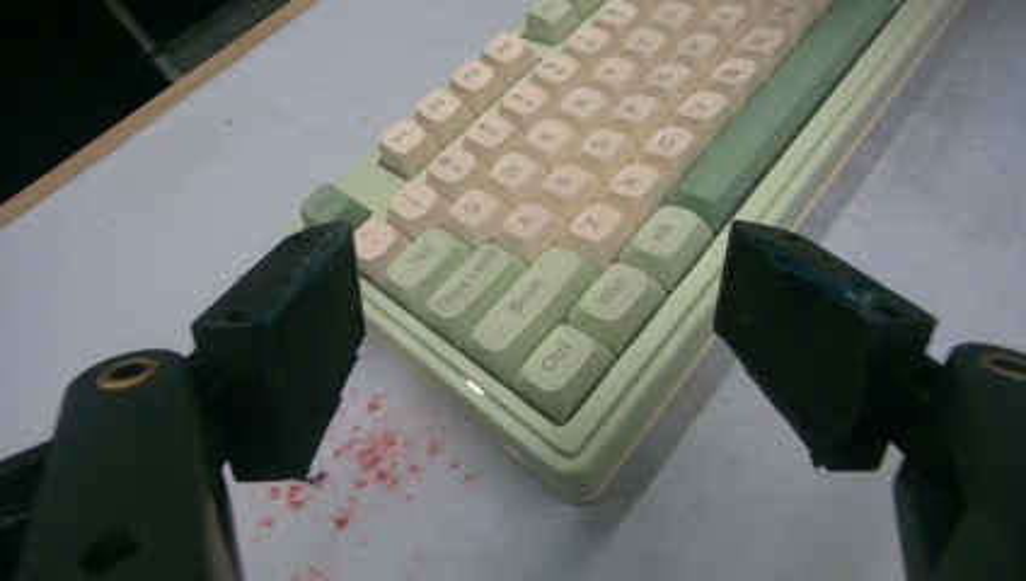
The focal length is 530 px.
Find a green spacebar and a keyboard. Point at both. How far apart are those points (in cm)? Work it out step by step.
Green spacebar: at (717, 185), depth ≈ 15.0 cm
Keyboard: at (642, 119), depth ≈ 17.2 cm
Offset across the image ≈ 3.0 cm
Depth offset = 17.2 - 15.0 = 2.2 cm
Total distance = √(offset across the image² + depth offset²) = √(3.0² + 2.2²) = 3.7 cm
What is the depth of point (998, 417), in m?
0.06
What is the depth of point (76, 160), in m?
0.39
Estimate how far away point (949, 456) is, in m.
0.06
